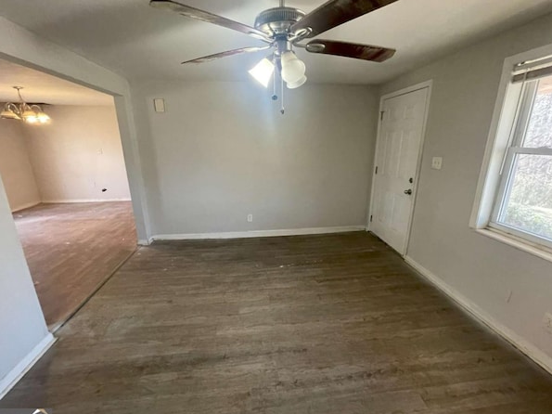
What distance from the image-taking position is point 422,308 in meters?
2.20

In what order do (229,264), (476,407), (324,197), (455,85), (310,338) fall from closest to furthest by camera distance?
(476,407) < (310,338) < (455,85) < (229,264) < (324,197)

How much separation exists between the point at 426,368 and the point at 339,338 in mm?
584

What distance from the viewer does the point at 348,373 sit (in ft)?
5.28

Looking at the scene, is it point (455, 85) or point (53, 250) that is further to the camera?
point (53, 250)

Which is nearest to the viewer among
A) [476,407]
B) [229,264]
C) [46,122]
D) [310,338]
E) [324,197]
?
[476,407]

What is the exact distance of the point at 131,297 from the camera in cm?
246

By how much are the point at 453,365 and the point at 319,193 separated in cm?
261

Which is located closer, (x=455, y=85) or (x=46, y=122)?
(x=455, y=85)

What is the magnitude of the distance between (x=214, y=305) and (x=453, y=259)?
2307 millimetres

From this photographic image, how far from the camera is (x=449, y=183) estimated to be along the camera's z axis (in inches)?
93.5

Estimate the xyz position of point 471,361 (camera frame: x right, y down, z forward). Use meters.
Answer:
(1.34, 1.06, 1.67)

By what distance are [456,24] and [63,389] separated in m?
3.47

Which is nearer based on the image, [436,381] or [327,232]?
[436,381]

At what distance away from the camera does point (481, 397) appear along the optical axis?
143 cm

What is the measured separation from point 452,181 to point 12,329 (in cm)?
359

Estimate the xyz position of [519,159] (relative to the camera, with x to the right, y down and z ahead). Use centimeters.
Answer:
(186, -36, 185)

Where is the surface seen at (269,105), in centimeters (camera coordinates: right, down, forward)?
(-8, -140, 345)

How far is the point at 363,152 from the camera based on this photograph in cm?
377

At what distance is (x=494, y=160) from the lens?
6.37 feet

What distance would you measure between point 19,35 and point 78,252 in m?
2.65

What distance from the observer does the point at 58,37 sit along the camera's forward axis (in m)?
1.88

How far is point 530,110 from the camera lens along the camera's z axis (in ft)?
5.83
